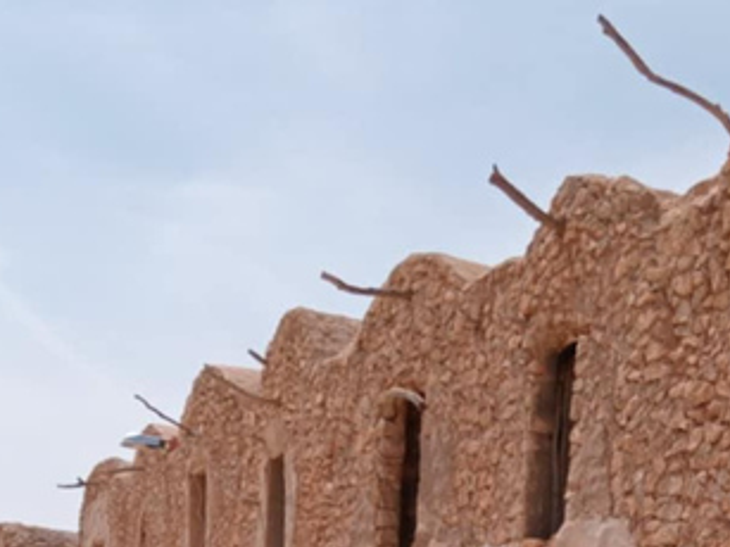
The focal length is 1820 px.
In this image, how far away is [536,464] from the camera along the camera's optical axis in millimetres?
13635

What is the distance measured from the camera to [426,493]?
50.2 feet

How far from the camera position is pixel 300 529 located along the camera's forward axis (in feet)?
59.5

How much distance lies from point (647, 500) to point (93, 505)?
16612mm

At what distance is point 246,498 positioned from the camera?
20.1 meters

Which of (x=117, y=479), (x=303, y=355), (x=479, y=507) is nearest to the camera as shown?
(x=479, y=507)

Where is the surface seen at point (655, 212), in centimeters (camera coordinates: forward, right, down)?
(1254, 201, -42)

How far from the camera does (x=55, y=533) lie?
33.3 metres

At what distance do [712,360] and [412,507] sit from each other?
18.1 feet

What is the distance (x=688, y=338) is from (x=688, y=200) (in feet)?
3.19

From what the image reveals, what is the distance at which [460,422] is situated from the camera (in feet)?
48.7

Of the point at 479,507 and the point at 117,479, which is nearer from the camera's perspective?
the point at 479,507

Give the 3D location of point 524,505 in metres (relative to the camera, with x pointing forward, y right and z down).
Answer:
(13.57, 1.20, 1.74)

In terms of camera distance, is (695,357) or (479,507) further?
(479,507)

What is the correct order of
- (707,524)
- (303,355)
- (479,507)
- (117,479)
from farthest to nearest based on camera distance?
(117,479)
(303,355)
(479,507)
(707,524)

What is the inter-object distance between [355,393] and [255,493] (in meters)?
3.07

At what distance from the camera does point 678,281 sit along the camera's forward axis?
1198 cm

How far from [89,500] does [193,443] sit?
5970 mm

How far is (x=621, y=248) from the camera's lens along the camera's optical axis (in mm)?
12724

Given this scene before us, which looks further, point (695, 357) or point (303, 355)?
point (303, 355)

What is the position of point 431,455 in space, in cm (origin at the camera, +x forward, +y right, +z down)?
(1532, 56, 154)

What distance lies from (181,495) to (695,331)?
1211cm

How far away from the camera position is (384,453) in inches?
646
